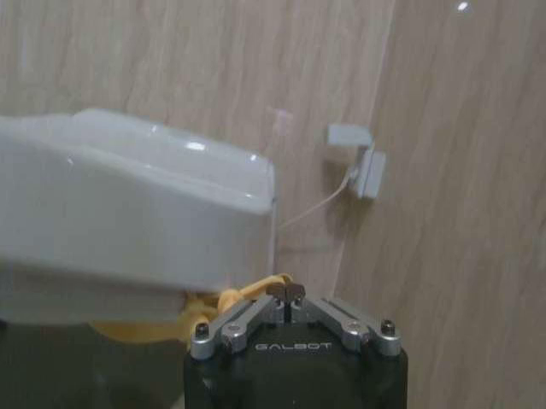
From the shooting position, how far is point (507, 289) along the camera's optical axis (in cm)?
34.8

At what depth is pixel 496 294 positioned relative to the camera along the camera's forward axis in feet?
1.191

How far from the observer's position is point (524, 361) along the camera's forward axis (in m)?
0.315

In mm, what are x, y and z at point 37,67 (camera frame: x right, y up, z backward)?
(-625, 274, -742)

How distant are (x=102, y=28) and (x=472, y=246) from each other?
3.058 ft

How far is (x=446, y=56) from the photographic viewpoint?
0.557 m

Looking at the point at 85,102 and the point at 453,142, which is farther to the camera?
the point at 85,102

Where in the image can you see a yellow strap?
(248, 294)

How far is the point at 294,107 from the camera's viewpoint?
78.8 centimetres

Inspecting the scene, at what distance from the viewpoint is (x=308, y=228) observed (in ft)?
2.604

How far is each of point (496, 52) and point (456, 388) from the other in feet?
1.292

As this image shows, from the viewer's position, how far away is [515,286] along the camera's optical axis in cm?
33.9

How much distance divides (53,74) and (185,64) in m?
0.349

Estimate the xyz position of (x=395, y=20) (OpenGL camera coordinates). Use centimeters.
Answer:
(34.8, 39.3, -78.2)

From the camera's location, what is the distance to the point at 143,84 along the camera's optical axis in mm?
773

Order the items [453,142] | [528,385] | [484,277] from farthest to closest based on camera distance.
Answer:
1. [453,142]
2. [484,277]
3. [528,385]

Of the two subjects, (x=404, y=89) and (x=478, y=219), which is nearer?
(x=478, y=219)

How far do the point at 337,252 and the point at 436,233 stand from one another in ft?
1.058
